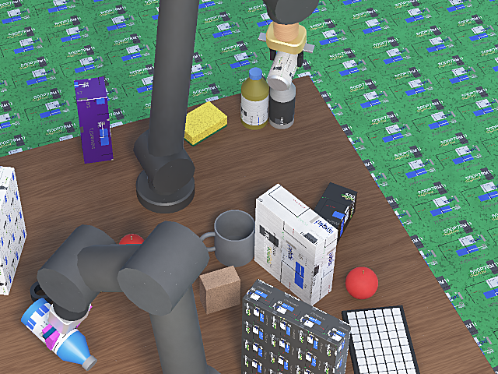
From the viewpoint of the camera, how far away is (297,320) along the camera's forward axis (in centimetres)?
220.7

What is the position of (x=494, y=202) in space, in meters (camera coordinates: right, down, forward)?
(0.791, 0.051, 3.924)

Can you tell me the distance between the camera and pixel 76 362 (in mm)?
2392

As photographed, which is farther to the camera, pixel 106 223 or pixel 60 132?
pixel 60 132

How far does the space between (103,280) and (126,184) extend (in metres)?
0.72

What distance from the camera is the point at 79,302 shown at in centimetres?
215.3

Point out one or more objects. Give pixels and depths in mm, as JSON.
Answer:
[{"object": "sponge", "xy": [204, 123], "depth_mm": 2879}]

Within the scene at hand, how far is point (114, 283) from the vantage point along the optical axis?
207.3cm

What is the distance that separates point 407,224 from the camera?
3.86 metres

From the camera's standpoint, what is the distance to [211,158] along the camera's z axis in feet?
9.35

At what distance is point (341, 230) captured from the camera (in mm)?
2681

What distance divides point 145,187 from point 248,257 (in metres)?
0.30

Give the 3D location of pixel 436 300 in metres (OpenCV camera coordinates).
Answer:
(0.399, 0.241, 2.586)

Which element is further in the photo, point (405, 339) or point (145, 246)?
point (405, 339)

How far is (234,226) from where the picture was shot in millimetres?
2667

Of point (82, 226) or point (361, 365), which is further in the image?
point (361, 365)

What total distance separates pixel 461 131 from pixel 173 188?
5.607 ft

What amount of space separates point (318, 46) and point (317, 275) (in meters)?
2.04
